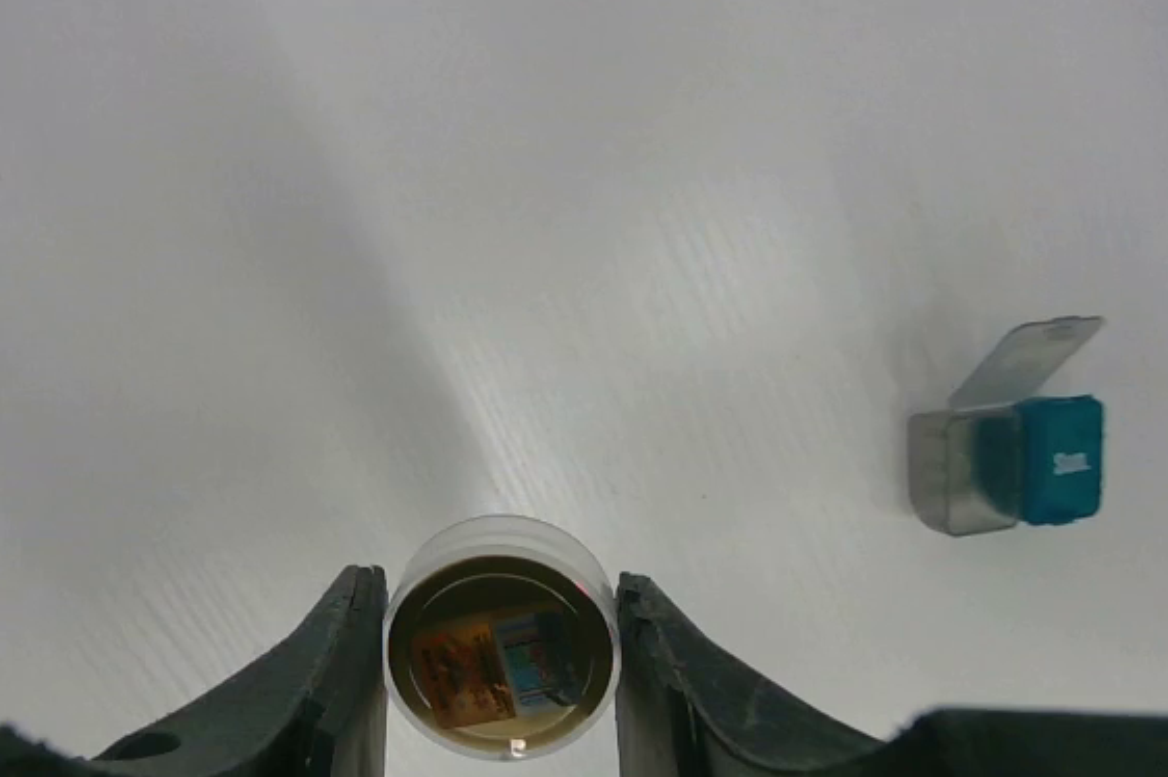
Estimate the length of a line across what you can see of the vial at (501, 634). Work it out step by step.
Physical span: about 4.0 cm
Opposite edges: (501, 516), (501, 759)
Span in the image = 759 - 516 = 243 px
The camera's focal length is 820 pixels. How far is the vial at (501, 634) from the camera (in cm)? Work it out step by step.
Depth = focal length * physical span / span in the image = 820 * 4.0 / 243 = 13.5 cm
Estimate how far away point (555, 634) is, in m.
0.132
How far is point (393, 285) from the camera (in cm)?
22.9
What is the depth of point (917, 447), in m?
0.262
